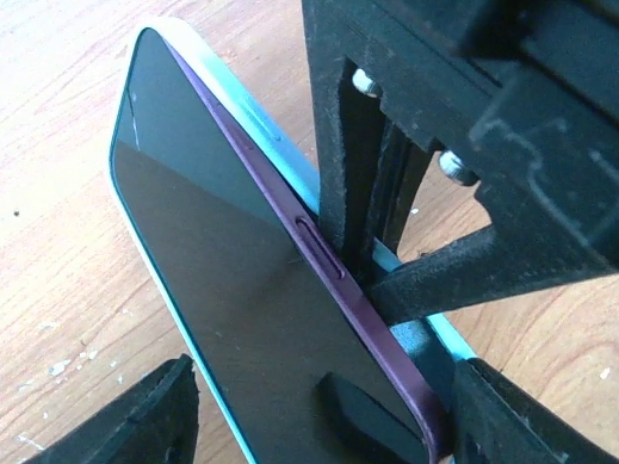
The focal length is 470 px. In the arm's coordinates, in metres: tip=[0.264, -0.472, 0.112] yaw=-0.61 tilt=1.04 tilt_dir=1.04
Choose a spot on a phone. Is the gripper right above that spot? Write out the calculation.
Phone: pixel (335, 419)
Going straight down, the gripper lands at: (331, 403)
Gap right in the picture ~ 0.000 m
Gap up in the picture ~ -0.002 m
Picture right, in the arm's axes = (cos(yaw), sin(yaw)) = (cos(-0.61), sin(-0.61)) = (0.820, -0.573)
Picture up, in the arm's axes = (-sin(yaw), cos(yaw)) = (0.573, 0.820)
Move = gap right * picture right + gap up * picture up = 0.000 * (0.820, -0.573) + (-0.002) * (0.573, 0.820) = (-0.001, -0.002) m
Goal = tip + move = (0.264, -0.472) + (-0.001, -0.002) = (0.263, -0.474) m
Length of the move = sqrt((-0.001)**2 + (-0.002)**2) = 0.002 m
Lined up (within 0.02 m)? 0.002 < 0.02, so yes
